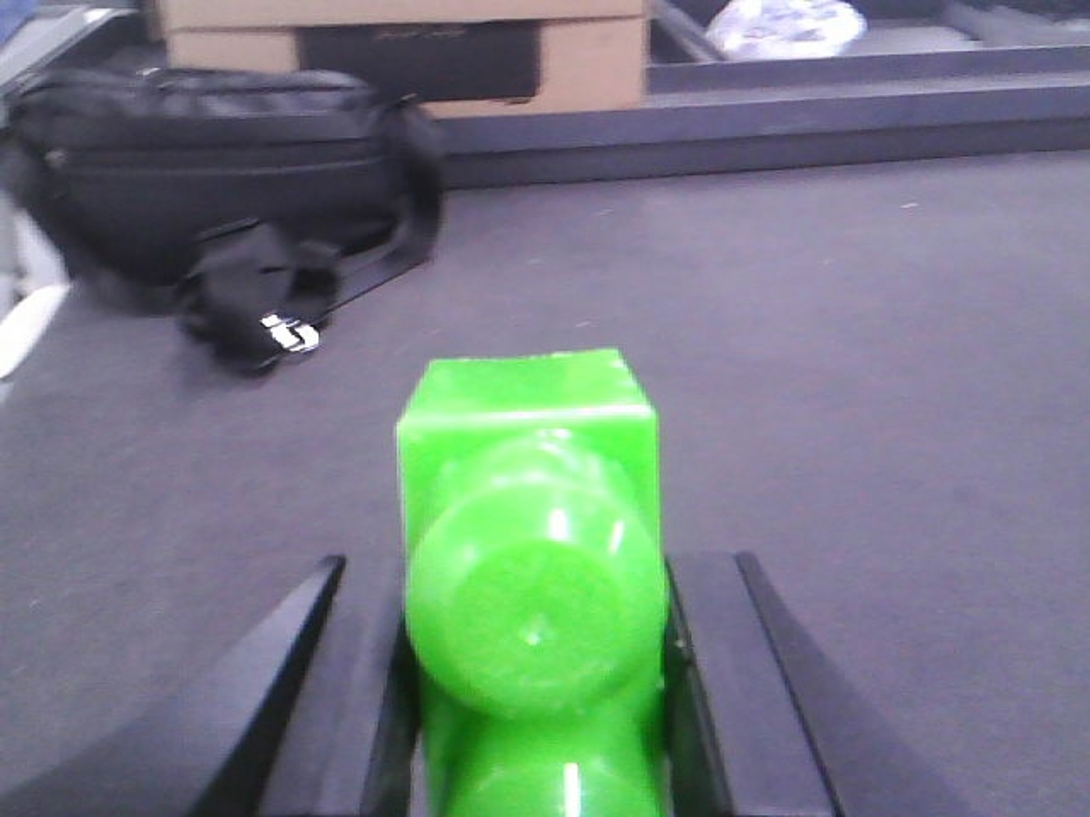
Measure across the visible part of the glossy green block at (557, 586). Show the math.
True span ≈ 2.8 cm
Endpoints: (406, 594), (665, 582)
Span in the image = √((665 - 406)² + (594 - 582)²) = 259 px
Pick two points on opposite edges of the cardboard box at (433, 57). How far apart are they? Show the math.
True span ≈ 46.0 cm
Endpoints: (171, 57), (646, 57)
Span in the image = 646 - 171 = 475 px
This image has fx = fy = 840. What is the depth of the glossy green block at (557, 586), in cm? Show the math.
Depth = focal length × true span / span in the image = 840 × 2.8 / 259 = 9.1 cm
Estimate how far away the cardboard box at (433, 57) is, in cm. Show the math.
Depth = focal length × true span / span in the image = 840 × 46.0 / 475 = 81.3 cm
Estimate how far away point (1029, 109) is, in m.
0.923
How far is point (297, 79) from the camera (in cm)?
70.0
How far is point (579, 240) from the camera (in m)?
0.782
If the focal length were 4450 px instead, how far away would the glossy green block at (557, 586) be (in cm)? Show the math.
Depth = focal length × true span / span in the image = 4450 × 2.8 / 259 = 48.1 cm
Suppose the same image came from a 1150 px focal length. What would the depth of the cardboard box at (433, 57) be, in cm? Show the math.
Depth = focal length × true span / span in the image = 1150 × 46.0 / 475 = 111.4 cm
